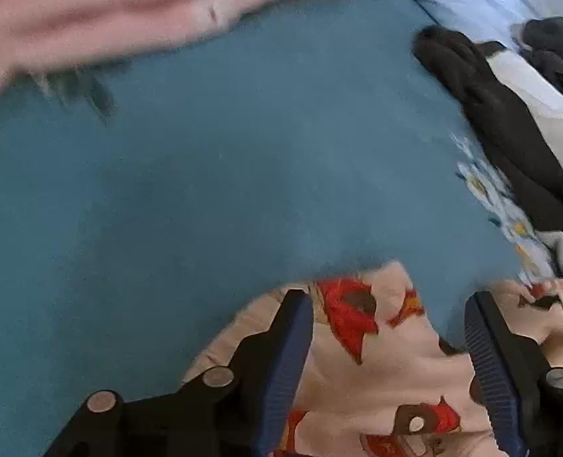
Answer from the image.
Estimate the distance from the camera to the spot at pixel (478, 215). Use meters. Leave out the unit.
0.323
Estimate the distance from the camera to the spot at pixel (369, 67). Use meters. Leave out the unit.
0.337
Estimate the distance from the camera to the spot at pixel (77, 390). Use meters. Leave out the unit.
0.124
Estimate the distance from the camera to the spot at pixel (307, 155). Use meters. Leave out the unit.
0.242
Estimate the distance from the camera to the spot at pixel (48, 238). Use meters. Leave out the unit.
0.142
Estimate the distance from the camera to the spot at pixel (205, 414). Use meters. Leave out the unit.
0.072
